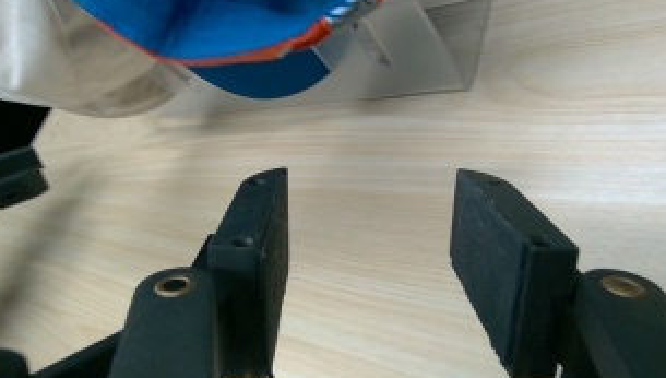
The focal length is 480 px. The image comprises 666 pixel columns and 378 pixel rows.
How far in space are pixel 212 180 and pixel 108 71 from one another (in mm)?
107

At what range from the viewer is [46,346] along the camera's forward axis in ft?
1.199

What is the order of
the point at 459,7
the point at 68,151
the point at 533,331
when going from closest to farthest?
the point at 533,331
the point at 459,7
the point at 68,151

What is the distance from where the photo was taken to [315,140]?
0.291m

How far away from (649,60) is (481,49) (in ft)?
0.254

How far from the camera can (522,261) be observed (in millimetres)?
73

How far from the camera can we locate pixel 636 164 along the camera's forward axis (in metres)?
0.181

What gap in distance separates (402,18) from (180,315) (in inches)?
6.98

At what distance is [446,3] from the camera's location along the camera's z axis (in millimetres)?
274

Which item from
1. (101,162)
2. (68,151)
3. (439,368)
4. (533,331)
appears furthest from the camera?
(68,151)

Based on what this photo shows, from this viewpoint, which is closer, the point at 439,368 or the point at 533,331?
the point at 533,331

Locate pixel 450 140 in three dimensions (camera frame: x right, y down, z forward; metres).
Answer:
(0.058, -0.024, 0.234)

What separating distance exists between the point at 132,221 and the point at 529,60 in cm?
30.5

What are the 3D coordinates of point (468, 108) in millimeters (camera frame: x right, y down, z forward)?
(68, -40, 236)

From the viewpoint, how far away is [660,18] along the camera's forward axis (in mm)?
199

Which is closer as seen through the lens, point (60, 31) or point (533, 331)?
point (533, 331)

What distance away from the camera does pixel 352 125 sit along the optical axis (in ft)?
0.912

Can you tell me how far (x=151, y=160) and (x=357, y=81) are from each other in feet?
0.705

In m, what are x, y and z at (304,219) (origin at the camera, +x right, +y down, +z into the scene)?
(-0.016, 0.017, 0.268)

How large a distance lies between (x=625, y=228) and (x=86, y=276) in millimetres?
370

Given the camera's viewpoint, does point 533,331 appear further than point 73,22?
No

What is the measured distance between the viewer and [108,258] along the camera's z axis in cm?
37.0

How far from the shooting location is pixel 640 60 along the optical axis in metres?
0.197
